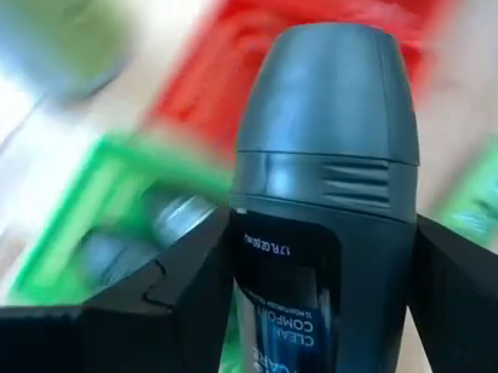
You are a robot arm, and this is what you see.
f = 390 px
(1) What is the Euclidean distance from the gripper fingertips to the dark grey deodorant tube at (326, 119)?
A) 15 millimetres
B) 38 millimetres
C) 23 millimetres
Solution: B
